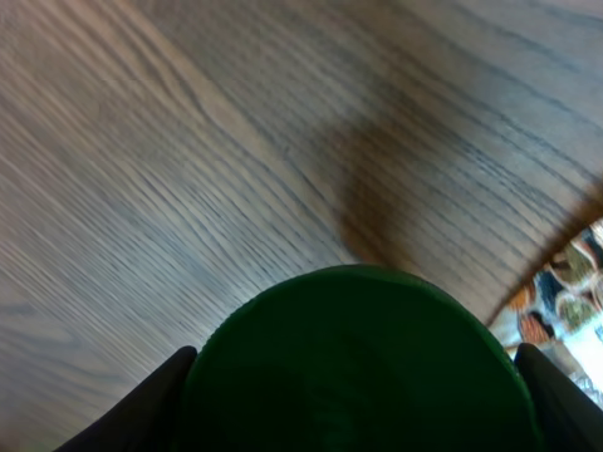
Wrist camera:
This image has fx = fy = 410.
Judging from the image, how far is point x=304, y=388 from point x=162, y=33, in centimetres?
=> Just about 15.7 cm.
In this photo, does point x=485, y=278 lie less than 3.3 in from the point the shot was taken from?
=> No
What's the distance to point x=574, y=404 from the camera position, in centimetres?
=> Depth: 6.1 cm.
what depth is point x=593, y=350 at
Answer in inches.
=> It's 5.5 in away.
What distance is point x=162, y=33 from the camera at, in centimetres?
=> That's 17.2 cm.
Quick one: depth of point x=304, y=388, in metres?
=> Its depth is about 0.073 m.
